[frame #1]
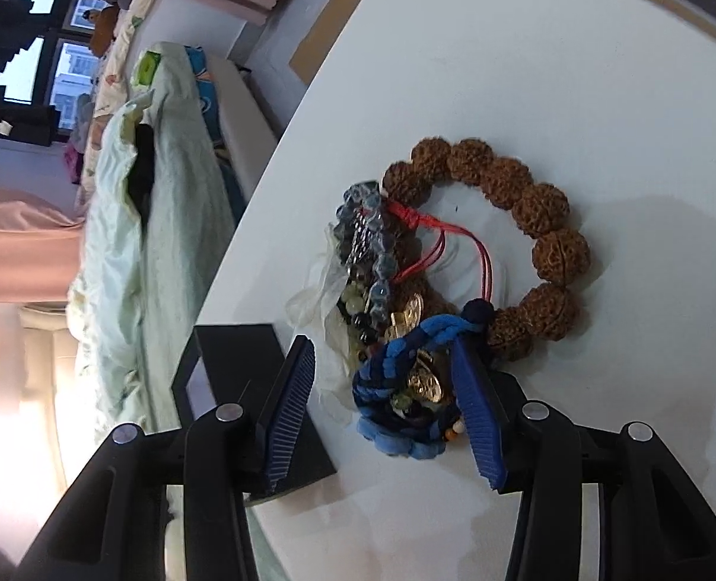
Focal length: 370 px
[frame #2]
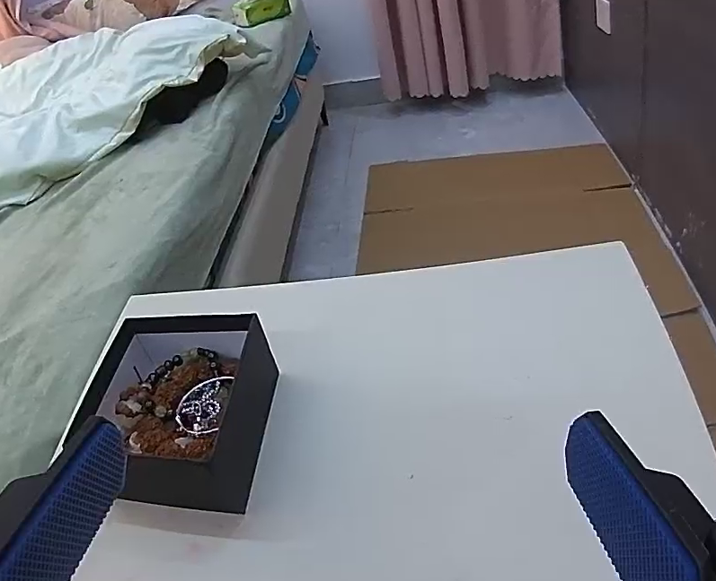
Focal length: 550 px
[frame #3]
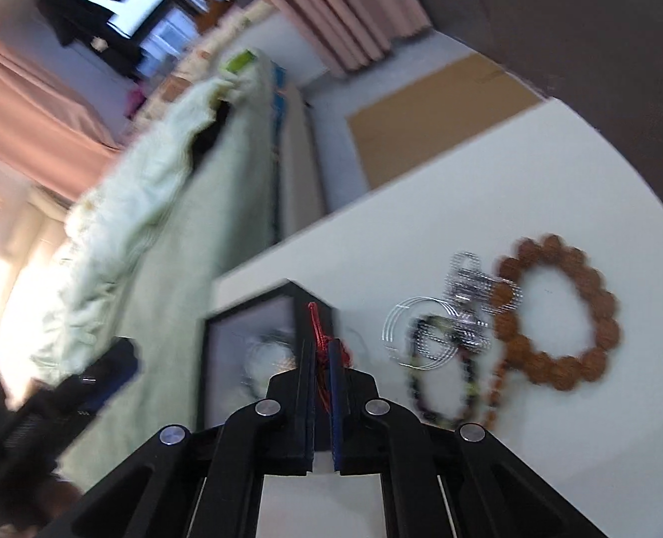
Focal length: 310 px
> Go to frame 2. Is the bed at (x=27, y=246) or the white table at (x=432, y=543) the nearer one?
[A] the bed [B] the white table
B
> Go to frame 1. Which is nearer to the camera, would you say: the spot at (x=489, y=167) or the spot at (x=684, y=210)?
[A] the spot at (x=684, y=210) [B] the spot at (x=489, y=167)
A
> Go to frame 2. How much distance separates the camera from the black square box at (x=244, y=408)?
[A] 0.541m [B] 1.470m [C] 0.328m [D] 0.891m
C
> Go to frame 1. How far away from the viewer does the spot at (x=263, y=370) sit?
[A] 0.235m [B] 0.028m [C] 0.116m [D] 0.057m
A
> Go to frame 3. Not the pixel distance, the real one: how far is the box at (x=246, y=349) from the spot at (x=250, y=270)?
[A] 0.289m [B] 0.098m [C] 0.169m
B
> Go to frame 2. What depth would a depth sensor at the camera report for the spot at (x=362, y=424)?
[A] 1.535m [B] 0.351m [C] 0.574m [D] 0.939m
B
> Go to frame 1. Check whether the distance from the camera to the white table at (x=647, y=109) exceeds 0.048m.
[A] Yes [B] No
A
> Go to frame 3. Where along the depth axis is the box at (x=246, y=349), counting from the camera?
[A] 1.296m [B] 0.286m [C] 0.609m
B
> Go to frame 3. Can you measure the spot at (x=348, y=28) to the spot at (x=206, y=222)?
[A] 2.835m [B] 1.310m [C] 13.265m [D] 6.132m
B
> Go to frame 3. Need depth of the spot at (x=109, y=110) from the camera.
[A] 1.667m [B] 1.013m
A
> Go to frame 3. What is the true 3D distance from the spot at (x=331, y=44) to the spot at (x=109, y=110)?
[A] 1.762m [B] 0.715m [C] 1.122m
A
